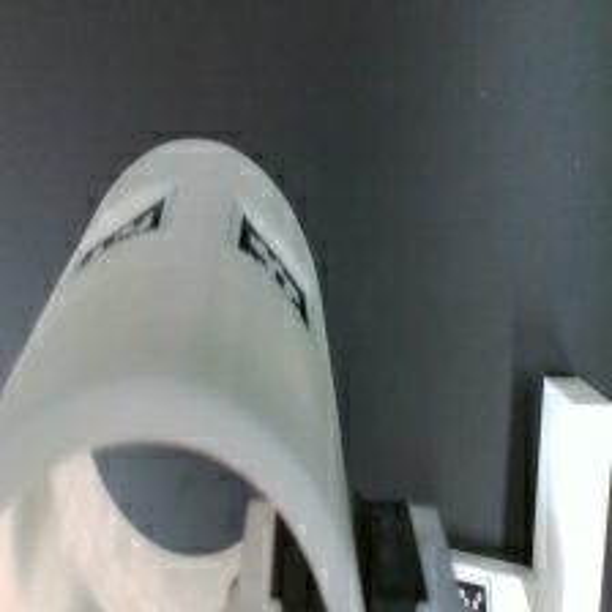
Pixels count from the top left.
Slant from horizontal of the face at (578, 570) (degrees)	3 deg
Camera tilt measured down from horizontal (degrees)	79 deg
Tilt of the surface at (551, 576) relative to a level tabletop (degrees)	89 deg
